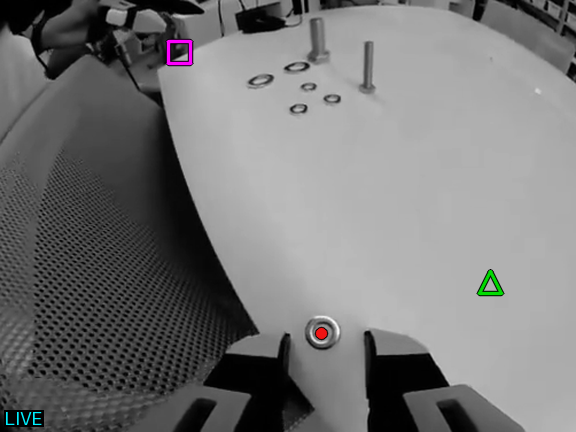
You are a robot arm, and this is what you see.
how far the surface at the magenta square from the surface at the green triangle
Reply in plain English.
~157.6 inches
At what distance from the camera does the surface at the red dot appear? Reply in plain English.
That's 4.9 inches.
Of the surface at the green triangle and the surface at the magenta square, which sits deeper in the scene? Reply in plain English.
The surface at the magenta square is further.
